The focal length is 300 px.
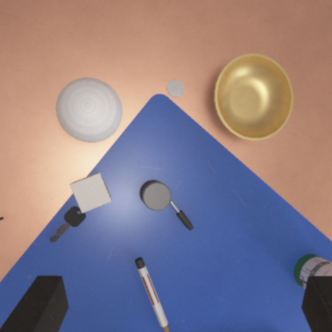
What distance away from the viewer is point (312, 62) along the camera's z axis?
1.340 feet

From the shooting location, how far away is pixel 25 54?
0.344 meters

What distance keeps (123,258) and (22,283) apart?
114mm

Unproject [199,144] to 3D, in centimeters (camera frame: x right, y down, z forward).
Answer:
(4.3, -2.7, 38.0)

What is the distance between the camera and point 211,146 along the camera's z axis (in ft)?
1.255

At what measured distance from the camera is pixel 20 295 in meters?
0.346

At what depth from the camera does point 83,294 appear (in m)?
0.359

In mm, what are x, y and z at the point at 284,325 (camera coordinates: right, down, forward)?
(167, 224, 409)

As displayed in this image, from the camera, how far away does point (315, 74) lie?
0.410 meters

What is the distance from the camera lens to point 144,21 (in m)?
0.366

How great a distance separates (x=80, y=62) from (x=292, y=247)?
359 mm

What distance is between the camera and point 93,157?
0.360 meters

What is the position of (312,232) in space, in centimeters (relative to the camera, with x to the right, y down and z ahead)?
(20.7, 9.4, 41.3)

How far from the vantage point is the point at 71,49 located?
0.353m
